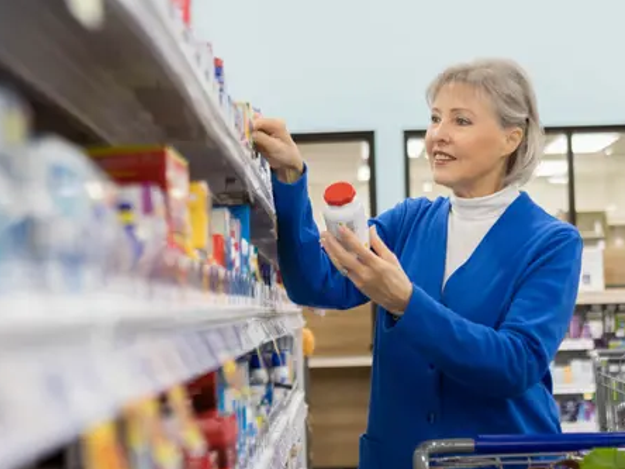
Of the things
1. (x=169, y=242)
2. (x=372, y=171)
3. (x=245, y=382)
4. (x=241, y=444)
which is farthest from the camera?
(x=372, y=171)

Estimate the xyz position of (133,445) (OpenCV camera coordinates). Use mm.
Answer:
(-159, 187, 811)

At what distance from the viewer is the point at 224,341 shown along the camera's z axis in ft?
4.36

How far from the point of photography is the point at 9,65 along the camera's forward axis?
99cm

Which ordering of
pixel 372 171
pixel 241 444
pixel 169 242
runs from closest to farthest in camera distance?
pixel 169 242 < pixel 241 444 < pixel 372 171

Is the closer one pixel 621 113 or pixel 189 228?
pixel 189 228

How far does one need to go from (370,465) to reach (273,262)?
3.96 feet

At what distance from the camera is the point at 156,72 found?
1.14 meters

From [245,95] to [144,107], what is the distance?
6357mm

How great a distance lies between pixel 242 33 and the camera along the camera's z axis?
7.69 meters

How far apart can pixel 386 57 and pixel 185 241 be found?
6.82m

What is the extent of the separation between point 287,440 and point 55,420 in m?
2.15

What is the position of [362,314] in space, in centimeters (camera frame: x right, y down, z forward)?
(37, 60, 686)

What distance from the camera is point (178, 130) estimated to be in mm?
1505

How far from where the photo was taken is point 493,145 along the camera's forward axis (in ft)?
7.31

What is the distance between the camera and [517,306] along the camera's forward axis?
2.08 metres

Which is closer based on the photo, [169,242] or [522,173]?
[169,242]

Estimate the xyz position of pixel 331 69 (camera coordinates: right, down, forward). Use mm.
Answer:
(158, -1370, 7662)

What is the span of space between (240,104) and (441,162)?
557 mm

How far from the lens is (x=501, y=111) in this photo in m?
2.22

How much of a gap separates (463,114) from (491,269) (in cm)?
38

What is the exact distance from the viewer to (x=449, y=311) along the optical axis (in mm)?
1951
